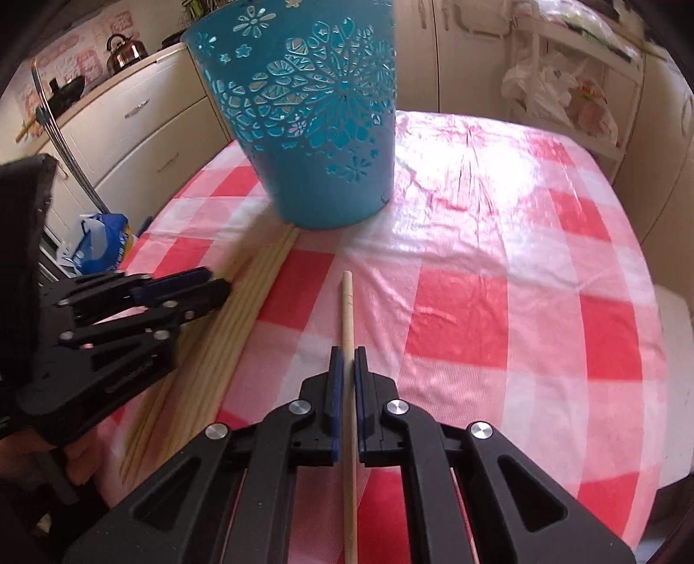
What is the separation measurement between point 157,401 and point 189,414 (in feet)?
0.102

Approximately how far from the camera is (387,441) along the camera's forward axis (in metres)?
0.068

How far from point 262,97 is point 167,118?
4.290 ft

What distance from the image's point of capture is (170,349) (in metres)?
0.100

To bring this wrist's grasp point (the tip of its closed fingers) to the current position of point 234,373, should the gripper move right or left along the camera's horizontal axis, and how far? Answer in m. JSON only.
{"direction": "left", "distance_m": 0.066}

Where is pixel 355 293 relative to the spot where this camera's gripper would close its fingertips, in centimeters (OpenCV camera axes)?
(0.3, -3.4, 2.6)

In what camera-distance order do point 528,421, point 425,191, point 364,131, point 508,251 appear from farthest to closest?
point 425,191
point 508,251
point 364,131
point 528,421

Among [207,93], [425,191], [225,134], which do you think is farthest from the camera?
[225,134]

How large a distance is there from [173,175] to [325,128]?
1.314 m

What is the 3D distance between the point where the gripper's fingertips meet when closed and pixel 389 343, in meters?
0.022

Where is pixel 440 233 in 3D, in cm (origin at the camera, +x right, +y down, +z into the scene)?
(6.2, -3.9, 17.0)

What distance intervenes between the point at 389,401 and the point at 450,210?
0.494 ft

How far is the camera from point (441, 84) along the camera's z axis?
679 millimetres

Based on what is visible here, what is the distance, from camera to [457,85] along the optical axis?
2.142 ft

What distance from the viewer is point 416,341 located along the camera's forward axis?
13.3 centimetres

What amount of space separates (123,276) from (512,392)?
0.239 meters

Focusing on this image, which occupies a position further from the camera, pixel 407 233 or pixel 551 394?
pixel 407 233

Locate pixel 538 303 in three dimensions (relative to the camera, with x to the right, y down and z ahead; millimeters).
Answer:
(112, 8, 129)

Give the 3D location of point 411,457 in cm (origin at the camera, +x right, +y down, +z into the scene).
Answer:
(1.6, 4.3, 5.7)

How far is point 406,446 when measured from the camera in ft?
0.210

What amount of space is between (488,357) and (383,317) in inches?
2.39

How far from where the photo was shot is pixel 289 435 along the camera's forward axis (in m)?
0.066

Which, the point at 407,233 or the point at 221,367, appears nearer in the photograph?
the point at 221,367

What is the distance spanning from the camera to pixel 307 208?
6.77 inches

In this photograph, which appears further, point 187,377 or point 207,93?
point 207,93

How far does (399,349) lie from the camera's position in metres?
0.132

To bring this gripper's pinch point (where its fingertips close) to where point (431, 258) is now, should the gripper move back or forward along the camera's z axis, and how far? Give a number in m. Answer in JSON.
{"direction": "forward", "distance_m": 0.031}
